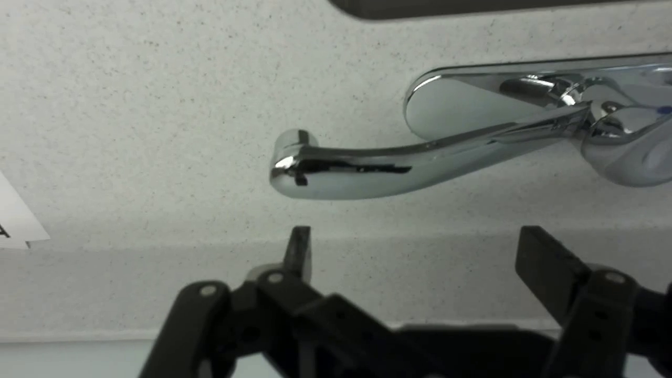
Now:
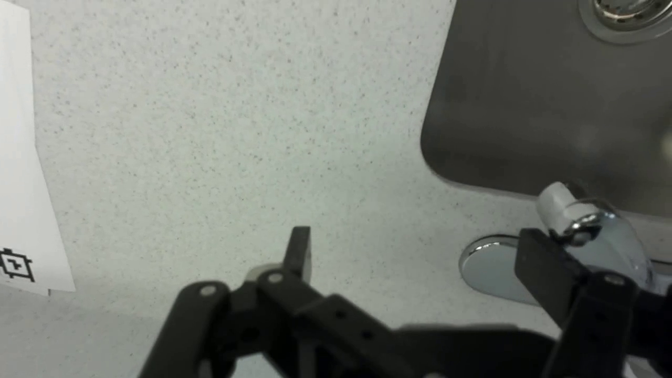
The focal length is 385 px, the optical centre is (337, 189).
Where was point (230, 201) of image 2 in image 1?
[148, 102]
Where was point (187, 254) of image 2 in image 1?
[133, 174]
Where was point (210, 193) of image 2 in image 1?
[126, 98]
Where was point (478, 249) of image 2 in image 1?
[415, 91]
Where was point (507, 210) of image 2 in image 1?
[435, 37]
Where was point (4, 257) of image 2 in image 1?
out of view
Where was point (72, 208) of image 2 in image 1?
[6, 150]
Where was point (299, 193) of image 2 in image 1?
[212, 75]
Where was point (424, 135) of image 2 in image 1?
out of view
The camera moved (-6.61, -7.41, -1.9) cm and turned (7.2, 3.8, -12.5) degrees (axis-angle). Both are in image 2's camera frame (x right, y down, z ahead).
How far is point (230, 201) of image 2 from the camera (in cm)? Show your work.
In image 1: (148, 102)
Lens distortion: small
Without the rotation = (148, 102) rotated by (-7.2, -3.8, 12.5) degrees = (140, 108)
Parallax in y = 108 - 201 = -93 px
Pixels from centre = 108 - 189 = -81 px
Depth = (focal length * move down - pixels from centre * move ahead) / parallax = (385 * (-7.41) - (-81) * (-1.9)) / (-93) = (-2852.85 - 153.9) / (-93) = -3006.75 / (-93) = 32.3 cm
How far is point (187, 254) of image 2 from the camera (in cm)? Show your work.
In image 1: (133, 174)
Lens distortion: small
Without the rotation = (133, 174) rotated by (-7.2, -3.8, 12.5) degrees = (103, 174)
Parallax in x = 103 - 187 = -84 px
Pixels from centre = 103 - 337 = -234 px
Depth = (focal length * move right - pixels from centre * move ahead) / parallax = (385 * (-6.61) - (-234) * (-1.9)) / (-84) = (-2544.85 - 444.6) / (-84) = -2989.45 / (-84) = 35.6 cm
